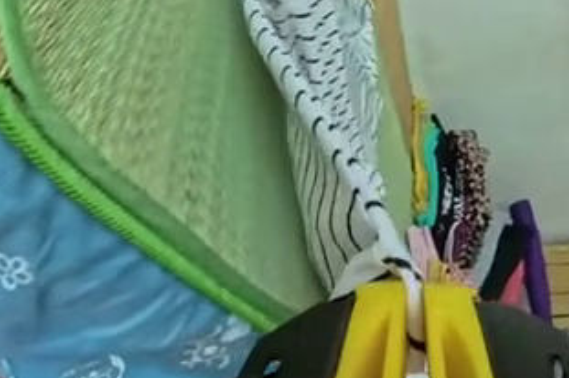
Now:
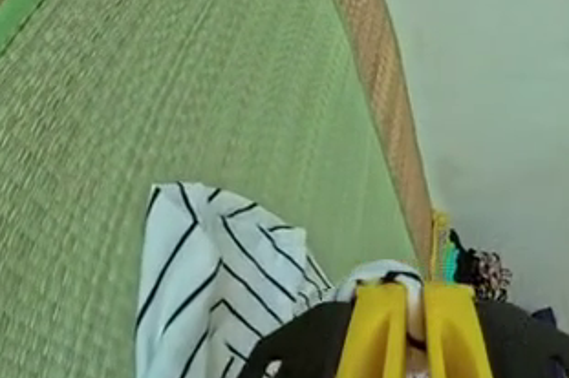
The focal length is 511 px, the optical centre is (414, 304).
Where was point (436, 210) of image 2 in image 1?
[417, 96]
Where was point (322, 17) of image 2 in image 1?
out of view
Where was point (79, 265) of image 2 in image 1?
out of view
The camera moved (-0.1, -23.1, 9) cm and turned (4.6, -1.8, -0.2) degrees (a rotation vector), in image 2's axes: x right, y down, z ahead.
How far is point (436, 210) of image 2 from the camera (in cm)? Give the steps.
Same point in image 1: (417, 96)
Lens distortion: too large to triangulate
Depth ≈ 131.9 cm
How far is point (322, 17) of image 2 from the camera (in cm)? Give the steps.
Same point in image 1: out of view, so can't triangulate
Depth ≈ 49.3 cm
